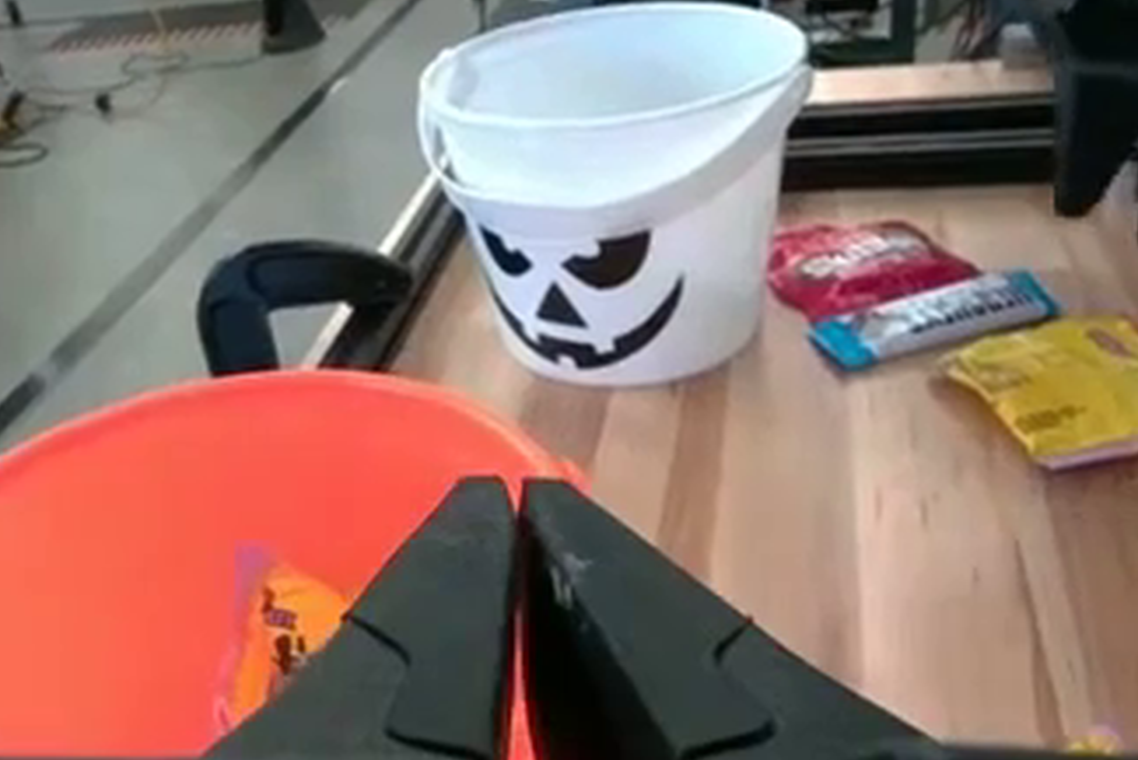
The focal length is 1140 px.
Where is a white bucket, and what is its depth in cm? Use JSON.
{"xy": [639, 120], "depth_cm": 37.8}
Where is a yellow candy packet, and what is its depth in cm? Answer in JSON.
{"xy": [1090, 387], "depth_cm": 38.7}
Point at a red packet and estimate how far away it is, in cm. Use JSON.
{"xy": [842, 264], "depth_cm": 48.4}
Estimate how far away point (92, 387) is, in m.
2.32
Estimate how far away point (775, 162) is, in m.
0.41
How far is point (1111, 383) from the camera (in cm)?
38.8
